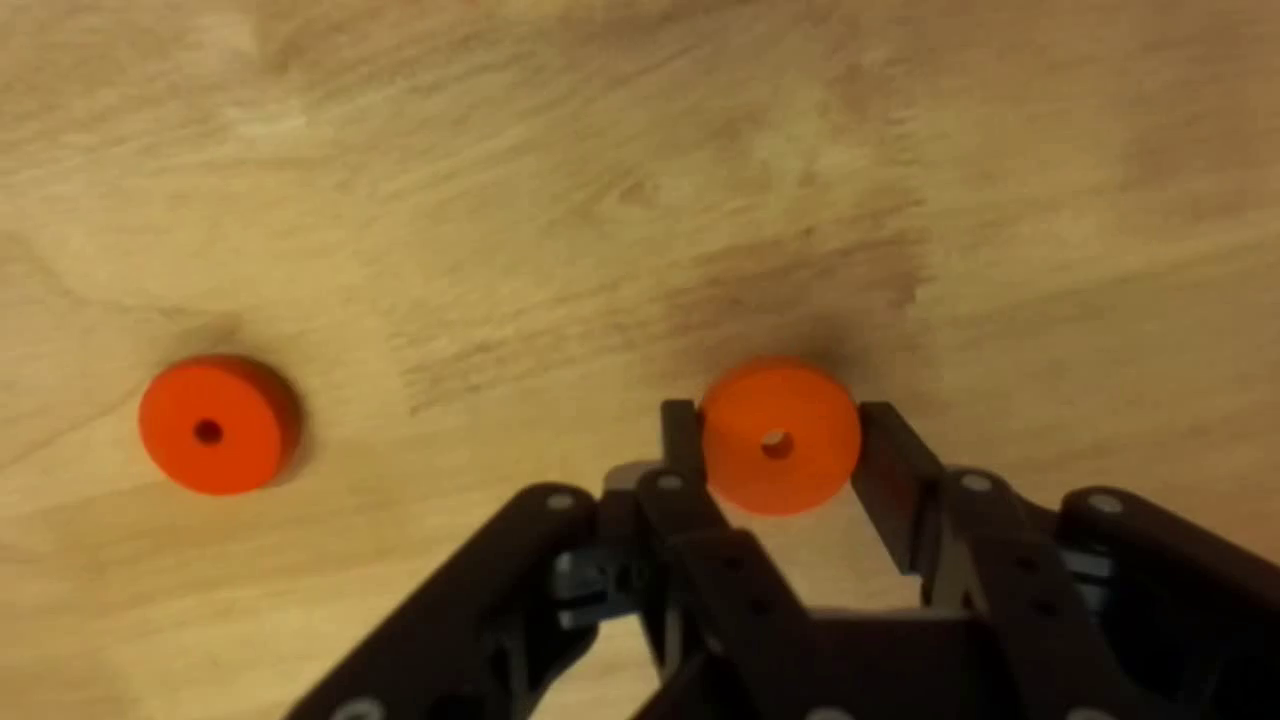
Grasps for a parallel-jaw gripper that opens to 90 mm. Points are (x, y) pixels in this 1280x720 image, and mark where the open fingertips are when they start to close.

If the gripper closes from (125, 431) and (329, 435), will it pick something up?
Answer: Yes

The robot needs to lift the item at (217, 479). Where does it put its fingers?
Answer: [[150, 327], [295, 510]]

